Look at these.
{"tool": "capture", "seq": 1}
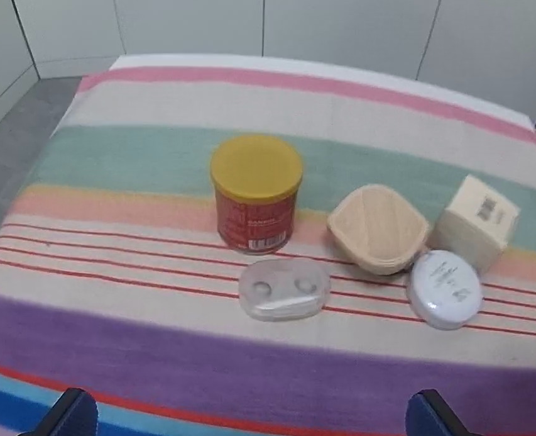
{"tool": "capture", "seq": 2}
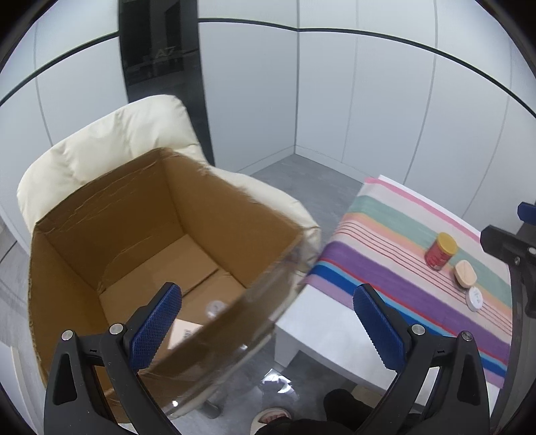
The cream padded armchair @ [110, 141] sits 14.2 in from the camera.
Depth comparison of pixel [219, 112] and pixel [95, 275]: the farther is pixel [219, 112].
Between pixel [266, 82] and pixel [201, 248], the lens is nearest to pixel [201, 248].
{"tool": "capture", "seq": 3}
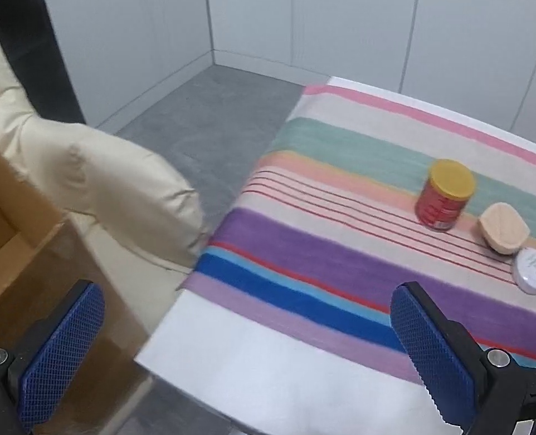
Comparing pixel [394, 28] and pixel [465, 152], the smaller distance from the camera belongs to pixel [465, 152].
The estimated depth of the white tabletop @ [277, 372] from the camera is 10.6 in.
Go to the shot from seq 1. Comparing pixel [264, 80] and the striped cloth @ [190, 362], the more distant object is pixel [264, 80].
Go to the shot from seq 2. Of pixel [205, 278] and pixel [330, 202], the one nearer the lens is pixel [205, 278].
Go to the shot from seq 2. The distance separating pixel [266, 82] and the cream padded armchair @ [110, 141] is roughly 40.0 in.
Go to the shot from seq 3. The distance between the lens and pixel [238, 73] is 58.0 in.
